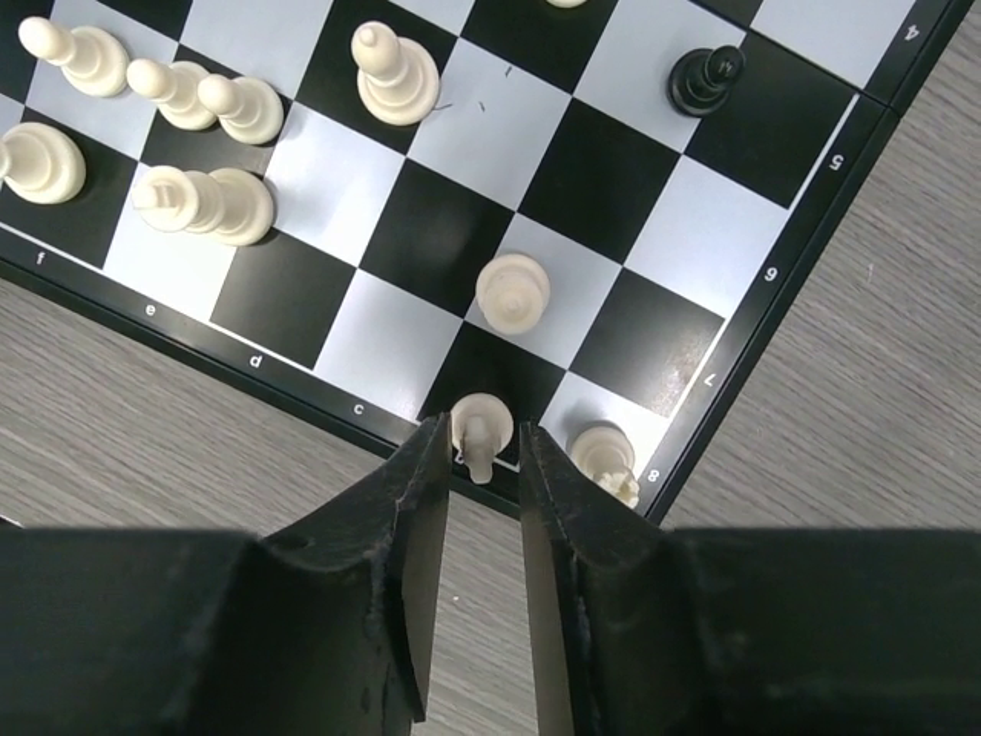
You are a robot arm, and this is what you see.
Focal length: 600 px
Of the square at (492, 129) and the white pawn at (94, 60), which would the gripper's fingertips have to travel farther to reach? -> white pawn
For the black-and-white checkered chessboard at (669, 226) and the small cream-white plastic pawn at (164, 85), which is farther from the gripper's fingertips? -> small cream-white plastic pawn
